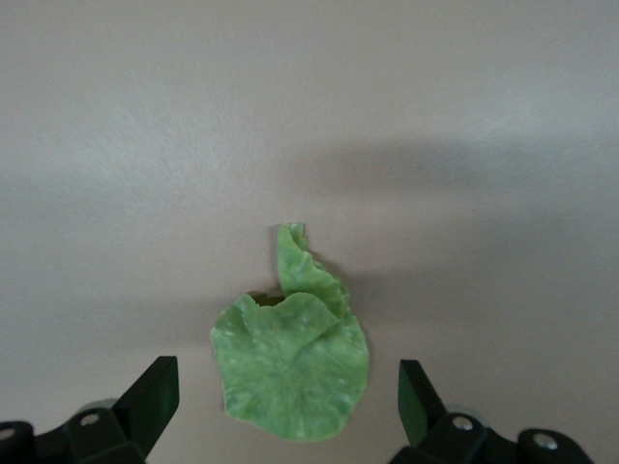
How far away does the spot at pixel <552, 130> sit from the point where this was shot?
approx. 24.6 cm
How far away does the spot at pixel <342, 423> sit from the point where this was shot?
approx. 27.2 cm
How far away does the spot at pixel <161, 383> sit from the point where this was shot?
approx. 13.6 cm
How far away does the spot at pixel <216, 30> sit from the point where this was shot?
approx. 23.4 cm
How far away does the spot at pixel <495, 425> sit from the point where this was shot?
approx. 28.5 cm
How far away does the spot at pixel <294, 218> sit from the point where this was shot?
approx. 25.6 cm
